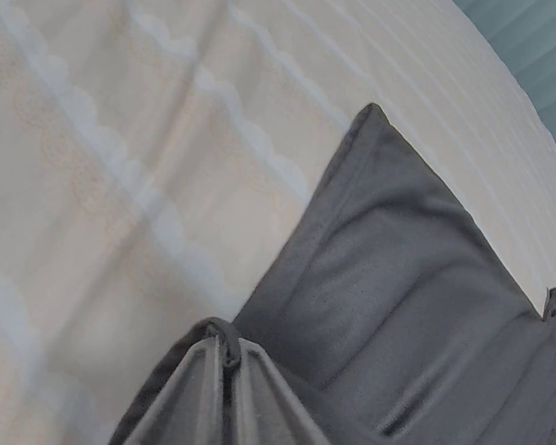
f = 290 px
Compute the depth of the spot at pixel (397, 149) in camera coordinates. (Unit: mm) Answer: 217 mm.
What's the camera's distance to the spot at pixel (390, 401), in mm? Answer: 157 mm.
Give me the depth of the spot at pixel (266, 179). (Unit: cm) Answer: 16.1 cm.
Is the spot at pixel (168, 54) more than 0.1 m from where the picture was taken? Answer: Yes.
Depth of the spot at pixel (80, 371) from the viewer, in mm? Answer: 90 mm.
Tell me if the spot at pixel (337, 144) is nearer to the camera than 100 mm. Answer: No.
